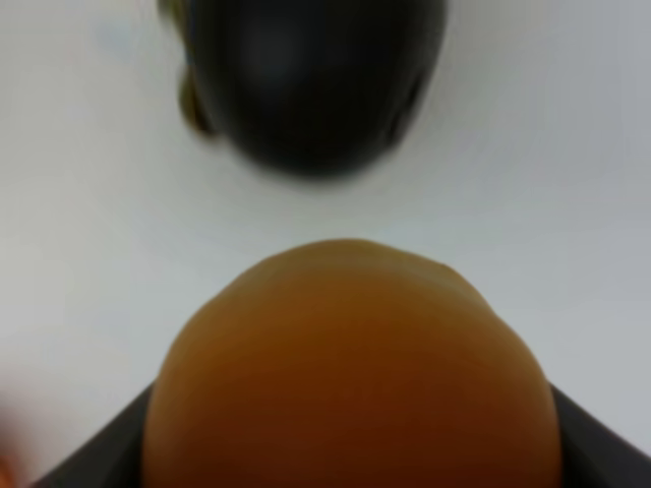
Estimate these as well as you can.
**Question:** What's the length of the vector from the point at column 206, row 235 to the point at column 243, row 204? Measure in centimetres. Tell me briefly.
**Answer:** Somewhere around 1.6 centimeters.

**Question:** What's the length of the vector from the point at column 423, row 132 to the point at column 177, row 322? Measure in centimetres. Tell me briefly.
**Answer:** Somewhere around 10.2 centimeters.

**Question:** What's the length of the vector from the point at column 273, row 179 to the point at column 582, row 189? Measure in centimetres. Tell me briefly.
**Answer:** Somewhere around 10.1 centimeters.

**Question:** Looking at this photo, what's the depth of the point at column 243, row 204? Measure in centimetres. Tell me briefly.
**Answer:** Looks like 19.2 centimeters.

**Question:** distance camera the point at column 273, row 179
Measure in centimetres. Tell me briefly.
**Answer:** About 18.9 centimeters.

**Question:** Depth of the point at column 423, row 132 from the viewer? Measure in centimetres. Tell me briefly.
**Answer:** It's 18.8 centimeters away.

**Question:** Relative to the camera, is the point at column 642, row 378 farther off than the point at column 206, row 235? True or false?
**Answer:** True

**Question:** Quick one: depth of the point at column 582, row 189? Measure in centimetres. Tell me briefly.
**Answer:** Approximately 20.3 centimeters.

